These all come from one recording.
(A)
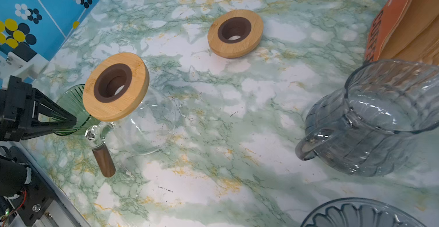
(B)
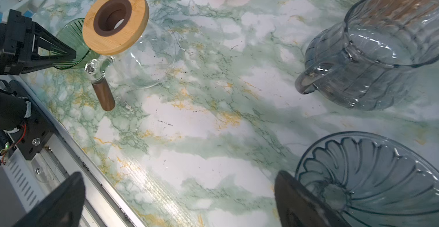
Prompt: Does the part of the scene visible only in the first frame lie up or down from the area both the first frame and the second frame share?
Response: up

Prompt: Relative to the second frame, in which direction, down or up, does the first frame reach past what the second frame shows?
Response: up

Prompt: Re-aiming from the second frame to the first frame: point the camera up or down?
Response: up

